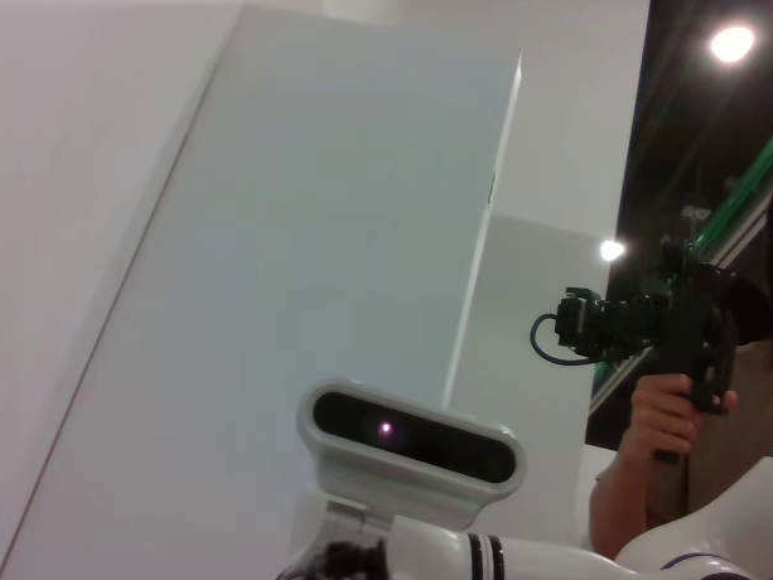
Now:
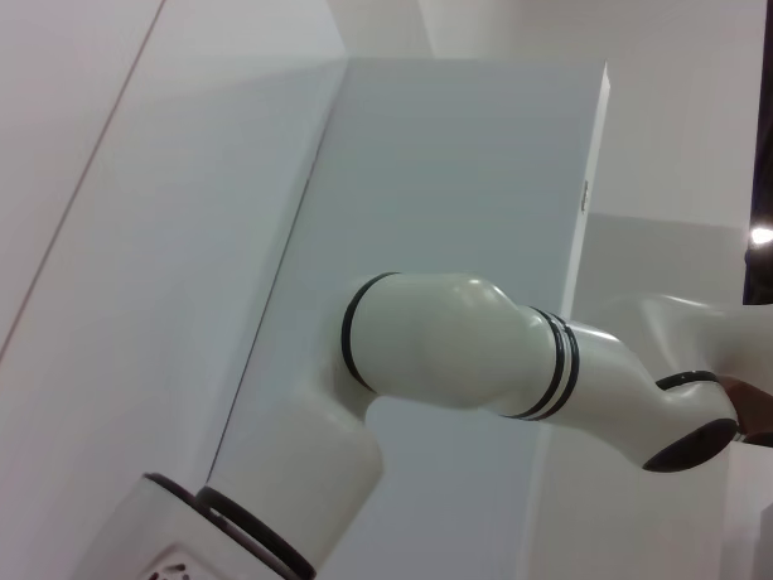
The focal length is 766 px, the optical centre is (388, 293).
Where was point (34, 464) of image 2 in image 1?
out of view
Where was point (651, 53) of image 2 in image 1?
[536, 55]
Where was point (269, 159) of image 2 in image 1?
[143, 103]
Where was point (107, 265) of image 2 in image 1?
out of view
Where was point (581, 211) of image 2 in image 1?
[488, 204]
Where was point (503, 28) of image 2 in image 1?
[395, 6]
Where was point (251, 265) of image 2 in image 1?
[112, 226]
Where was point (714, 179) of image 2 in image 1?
[585, 187]
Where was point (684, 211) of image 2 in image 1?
[555, 215]
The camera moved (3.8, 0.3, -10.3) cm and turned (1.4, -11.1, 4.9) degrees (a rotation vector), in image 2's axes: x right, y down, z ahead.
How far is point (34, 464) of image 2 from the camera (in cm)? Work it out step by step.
Match in image 1: out of view, so can't triangulate
Estimated depth ≈ 65.2 cm
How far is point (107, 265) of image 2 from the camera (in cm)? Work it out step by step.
Match in image 1: out of view, so can't triangulate
Estimated depth ≈ 70.8 cm
